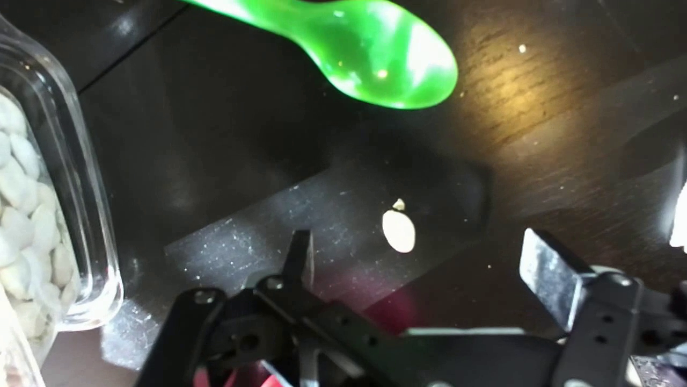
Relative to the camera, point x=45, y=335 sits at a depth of 13.7 centimetres.
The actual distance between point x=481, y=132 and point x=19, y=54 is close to 17.1 centimetres.
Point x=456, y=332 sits 9.8 centimetres from the camera.
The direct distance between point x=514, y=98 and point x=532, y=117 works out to 1.2 centimetres.
